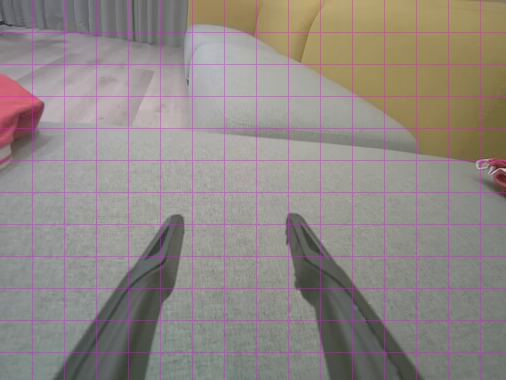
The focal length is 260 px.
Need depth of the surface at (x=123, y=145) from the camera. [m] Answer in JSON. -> {"result_m": 0.279}
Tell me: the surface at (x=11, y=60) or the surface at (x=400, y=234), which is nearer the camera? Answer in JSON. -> {"result": "surface at (x=400, y=234)"}
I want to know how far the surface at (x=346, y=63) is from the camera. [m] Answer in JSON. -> {"result_m": 1.101}
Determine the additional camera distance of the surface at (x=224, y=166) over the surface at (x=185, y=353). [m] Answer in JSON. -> {"result_m": 0.153}
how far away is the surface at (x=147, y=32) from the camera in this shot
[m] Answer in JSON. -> {"result_m": 3.067}
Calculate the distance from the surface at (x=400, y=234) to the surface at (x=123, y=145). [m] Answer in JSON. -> {"result_m": 0.293}
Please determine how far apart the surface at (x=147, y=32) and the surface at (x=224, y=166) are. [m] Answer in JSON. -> {"result_m": 3.597}
